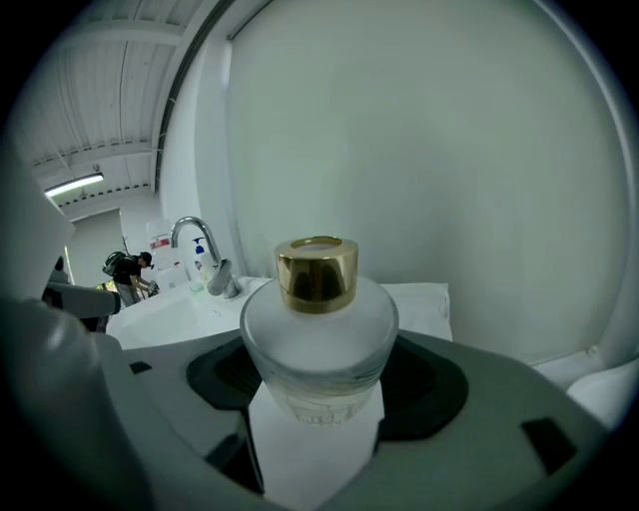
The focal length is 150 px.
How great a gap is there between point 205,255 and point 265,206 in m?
0.28

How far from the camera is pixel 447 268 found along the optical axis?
278 millimetres

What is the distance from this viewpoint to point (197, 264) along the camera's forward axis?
46.0 cm

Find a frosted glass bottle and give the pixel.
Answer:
[318, 343]

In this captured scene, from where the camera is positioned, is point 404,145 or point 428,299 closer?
point 428,299

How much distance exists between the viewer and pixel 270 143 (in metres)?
0.45

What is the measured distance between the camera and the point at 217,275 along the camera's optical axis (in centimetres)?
32.5

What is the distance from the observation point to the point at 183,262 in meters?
1.20

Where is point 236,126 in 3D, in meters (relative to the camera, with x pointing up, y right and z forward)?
(0.615, -0.407, 0.539)

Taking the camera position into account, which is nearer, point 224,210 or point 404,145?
point 404,145

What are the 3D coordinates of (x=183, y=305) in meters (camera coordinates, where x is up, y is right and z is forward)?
(-0.222, -0.588, 0.494)

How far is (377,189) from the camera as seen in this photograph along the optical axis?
0.32 m

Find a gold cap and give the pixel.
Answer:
(316, 272)

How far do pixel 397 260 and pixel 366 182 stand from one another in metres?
0.20

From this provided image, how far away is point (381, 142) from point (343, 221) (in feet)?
0.70

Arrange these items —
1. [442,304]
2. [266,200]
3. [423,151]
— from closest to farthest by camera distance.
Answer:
1. [442,304]
2. [423,151]
3. [266,200]

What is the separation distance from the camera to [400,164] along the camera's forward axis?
0.920 ft

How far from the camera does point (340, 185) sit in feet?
1.20

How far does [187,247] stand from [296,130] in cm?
102.9
